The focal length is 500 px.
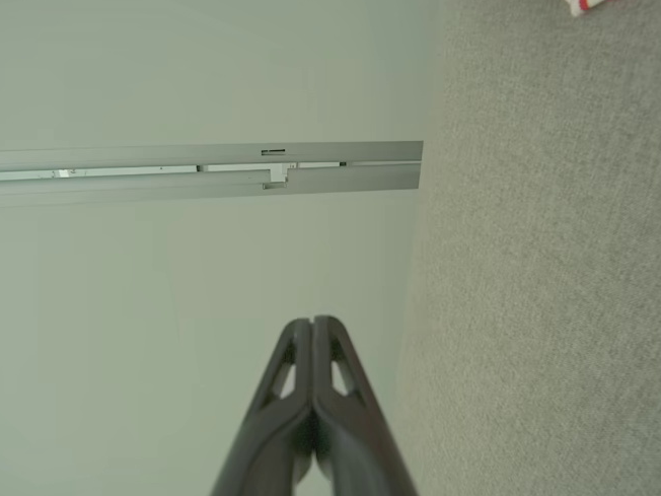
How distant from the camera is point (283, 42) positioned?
0.614 m

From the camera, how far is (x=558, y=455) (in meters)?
0.228

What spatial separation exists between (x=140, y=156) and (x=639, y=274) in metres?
0.595

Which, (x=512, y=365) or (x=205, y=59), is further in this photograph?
(x=205, y=59)

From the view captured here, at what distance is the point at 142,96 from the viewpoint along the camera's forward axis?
61.5cm

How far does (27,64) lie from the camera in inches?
22.88

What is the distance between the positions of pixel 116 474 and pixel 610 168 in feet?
3.101

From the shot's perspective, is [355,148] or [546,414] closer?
[546,414]

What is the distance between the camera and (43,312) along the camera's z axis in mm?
715

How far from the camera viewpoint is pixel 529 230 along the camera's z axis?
25.9 centimetres

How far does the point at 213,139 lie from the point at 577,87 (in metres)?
0.502

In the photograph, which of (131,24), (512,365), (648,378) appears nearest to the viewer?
(648,378)

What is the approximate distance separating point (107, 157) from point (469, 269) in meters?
0.504

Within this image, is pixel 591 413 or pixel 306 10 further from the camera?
pixel 306 10

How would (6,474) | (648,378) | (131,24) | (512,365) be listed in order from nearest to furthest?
(648,378) < (512,365) < (131,24) < (6,474)

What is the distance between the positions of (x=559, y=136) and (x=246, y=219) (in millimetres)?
516

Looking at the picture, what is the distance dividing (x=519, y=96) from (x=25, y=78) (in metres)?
0.571

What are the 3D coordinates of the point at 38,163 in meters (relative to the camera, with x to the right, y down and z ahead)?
(-0.378, -0.109, 0.629)

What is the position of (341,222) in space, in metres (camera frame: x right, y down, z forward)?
(0.014, -0.035, 0.729)

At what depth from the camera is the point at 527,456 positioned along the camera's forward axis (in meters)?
0.255

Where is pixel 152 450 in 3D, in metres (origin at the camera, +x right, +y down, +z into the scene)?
(-0.321, 0.366, 0.854)

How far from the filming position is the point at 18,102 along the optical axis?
597 mm

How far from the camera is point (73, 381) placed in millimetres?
771
